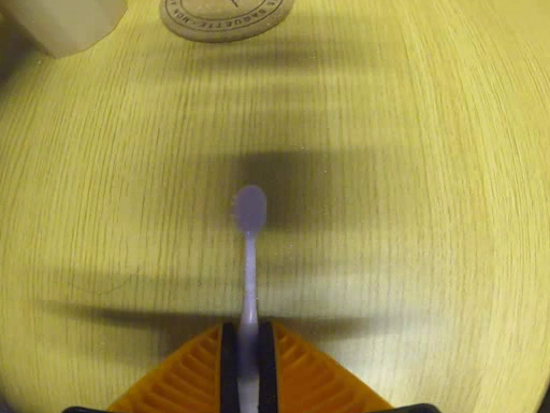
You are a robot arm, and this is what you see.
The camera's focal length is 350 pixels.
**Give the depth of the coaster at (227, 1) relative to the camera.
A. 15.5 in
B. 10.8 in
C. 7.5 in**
C

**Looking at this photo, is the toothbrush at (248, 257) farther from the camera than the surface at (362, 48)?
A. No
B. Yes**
A

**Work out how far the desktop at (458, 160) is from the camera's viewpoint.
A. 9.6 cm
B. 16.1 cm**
B

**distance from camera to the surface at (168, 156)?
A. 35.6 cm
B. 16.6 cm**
B

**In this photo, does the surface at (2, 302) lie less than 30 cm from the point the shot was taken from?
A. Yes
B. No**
A

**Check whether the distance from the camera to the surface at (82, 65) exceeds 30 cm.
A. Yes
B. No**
B

